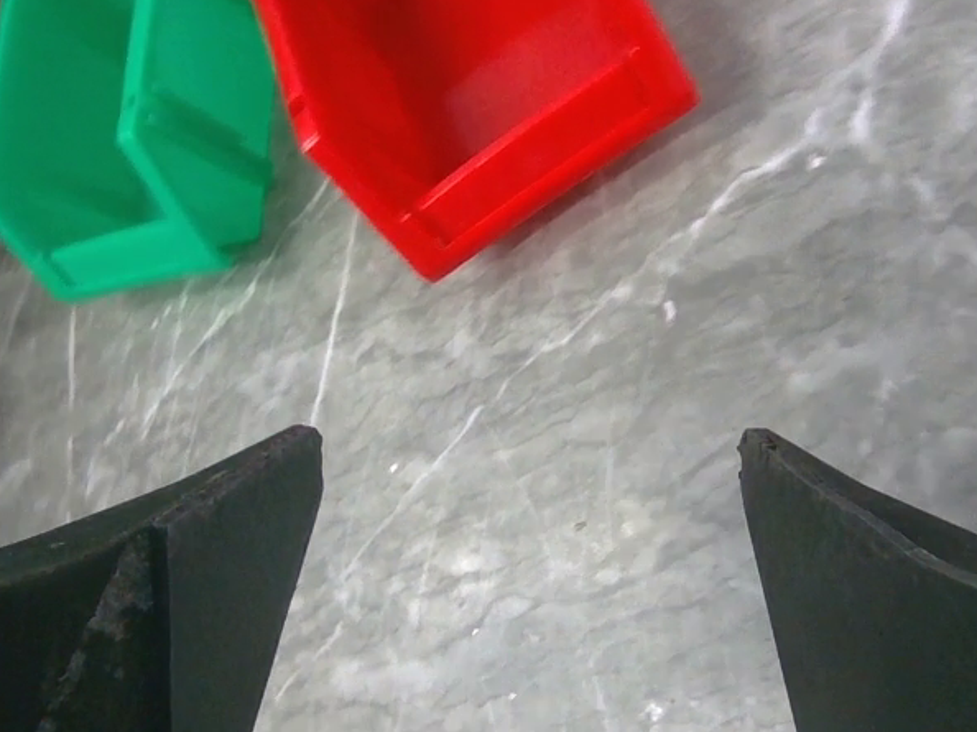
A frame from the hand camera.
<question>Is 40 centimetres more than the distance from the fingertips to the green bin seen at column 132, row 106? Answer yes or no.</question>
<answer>Yes.</answer>
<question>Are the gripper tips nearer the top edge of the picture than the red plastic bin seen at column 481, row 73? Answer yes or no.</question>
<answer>No.</answer>
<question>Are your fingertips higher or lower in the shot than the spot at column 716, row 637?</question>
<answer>Higher.</answer>
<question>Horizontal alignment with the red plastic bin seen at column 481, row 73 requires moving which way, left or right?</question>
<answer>Left.</answer>
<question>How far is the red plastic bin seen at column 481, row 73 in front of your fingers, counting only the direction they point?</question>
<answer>21.6 centimetres.</answer>
